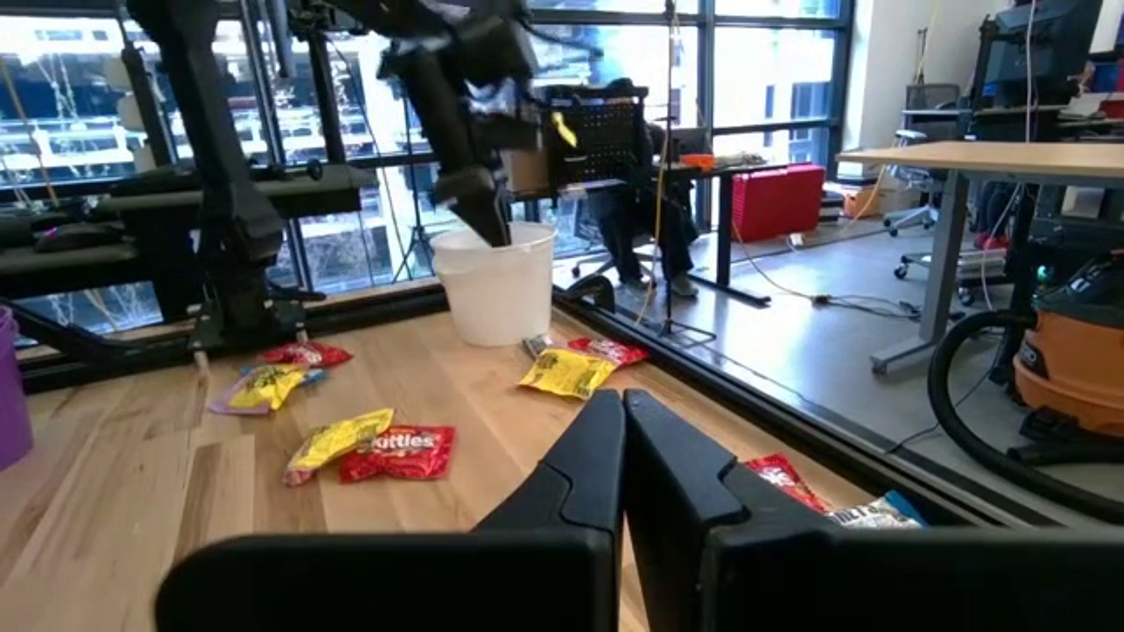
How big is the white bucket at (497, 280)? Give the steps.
Physical span ≈ 12.1 cm
Opposite edges: (443, 284), (552, 284)
Span in the image = 552 - 443 = 109 px
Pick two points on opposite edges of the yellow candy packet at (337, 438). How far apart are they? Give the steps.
Physical span ≈ 8.8 cm
Opposite edges: (285, 472), (383, 409)
Span in the image = sqrt((383 - 285)^2 + (472 - 409)^2) = 117 px
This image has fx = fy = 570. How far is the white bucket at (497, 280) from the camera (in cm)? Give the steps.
Depth = focal length * physical span / span in the image = 570 * 12.1 / 109 = 63.3 cm
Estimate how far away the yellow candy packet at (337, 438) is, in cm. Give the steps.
Depth = focal length * physical span / span in the image = 570 * 8.8 / 117 = 42.9 cm
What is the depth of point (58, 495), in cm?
41.6
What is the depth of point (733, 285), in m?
3.562
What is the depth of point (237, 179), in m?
0.621
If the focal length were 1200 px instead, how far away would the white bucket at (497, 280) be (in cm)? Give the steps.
Depth = focal length * physical span / span in the image = 1200 * 12.1 / 109 = 133.2 cm
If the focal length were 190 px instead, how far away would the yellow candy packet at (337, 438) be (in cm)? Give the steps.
Depth = focal length * physical span / span in the image = 190 * 8.8 / 117 = 14.3 cm
